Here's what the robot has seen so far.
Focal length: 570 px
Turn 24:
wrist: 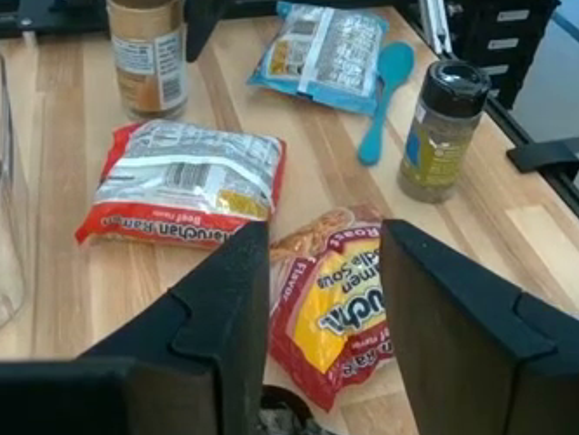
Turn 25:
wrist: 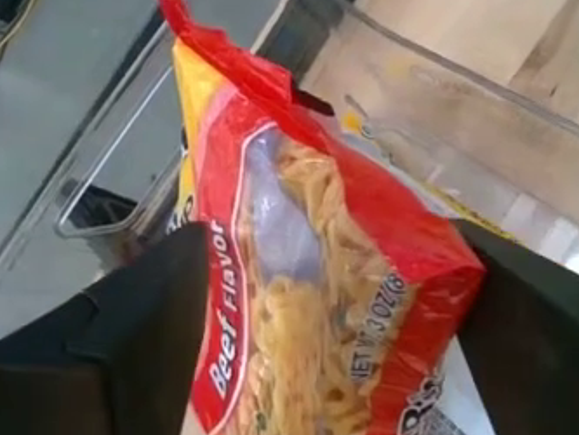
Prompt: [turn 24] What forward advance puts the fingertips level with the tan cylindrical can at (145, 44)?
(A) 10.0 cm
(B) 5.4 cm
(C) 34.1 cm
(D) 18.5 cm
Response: C

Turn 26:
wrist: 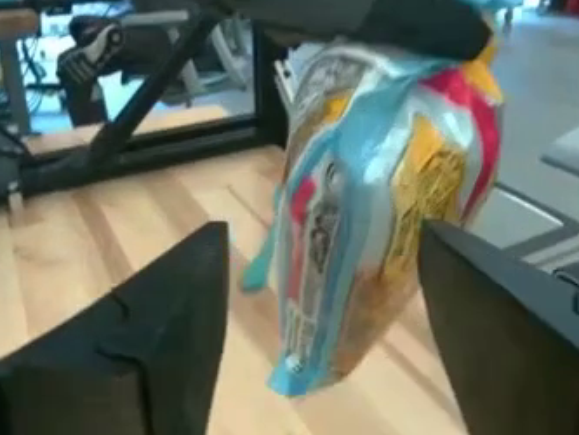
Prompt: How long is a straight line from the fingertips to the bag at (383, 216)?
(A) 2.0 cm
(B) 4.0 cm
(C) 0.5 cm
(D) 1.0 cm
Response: B

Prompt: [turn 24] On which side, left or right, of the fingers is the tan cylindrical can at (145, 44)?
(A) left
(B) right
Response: A

